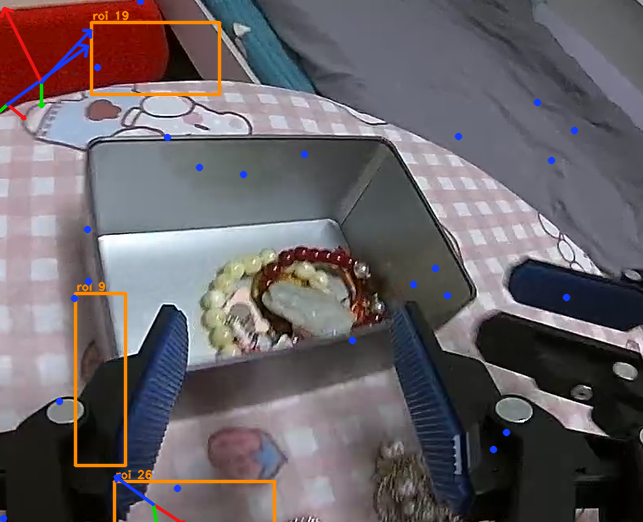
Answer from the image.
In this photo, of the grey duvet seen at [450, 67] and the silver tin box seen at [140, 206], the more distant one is the grey duvet.
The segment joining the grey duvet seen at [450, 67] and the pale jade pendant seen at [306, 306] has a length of 84.4 cm.
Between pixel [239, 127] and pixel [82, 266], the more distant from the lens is pixel [239, 127].
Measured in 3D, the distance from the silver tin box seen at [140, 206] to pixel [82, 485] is 16.5 cm.
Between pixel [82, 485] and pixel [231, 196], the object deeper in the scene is pixel [231, 196].
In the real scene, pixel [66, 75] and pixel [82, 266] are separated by 95.8 cm, point to point.
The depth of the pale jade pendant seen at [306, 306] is 22.4 cm.
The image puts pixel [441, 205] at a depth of 33.7 cm.
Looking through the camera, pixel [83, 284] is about 20.7 cm away.
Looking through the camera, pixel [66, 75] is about 95.4 cm away.
